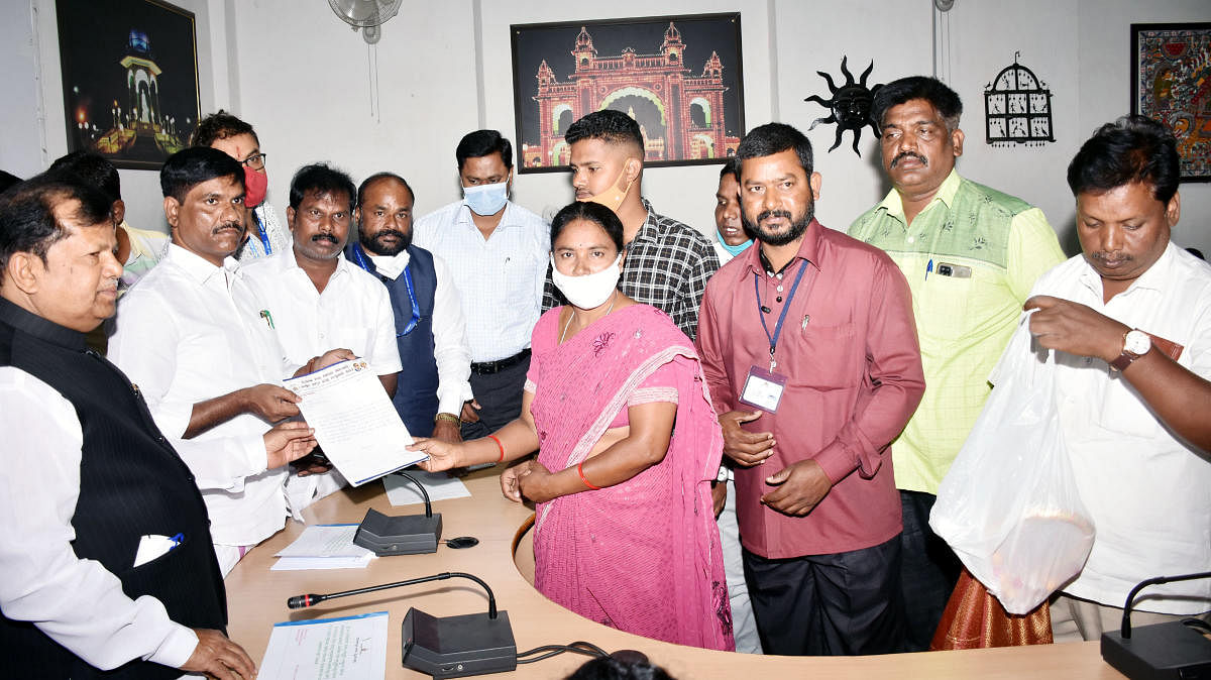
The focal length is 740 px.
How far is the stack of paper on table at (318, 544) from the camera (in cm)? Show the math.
Opposite edges: (276, 556), (374, 553)
True size ≈ 26.5 cm
Apparent size = √((374 - 276)² + (556 - 553)²) = 98 px
Depth = focal length · true size / apparent size = 740 · 26.5 / 98 = 200.1 cm
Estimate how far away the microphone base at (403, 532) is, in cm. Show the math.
Opposite edges: (356, 531), (441, 536)
True size ≈ 23.7 cm
Apparent size = √((441 - 356)² + (536 - 531)²) = 85 px
Depth = focal length · true size / apparent size = 740 · 23.7 / 85 = 206.3 cm
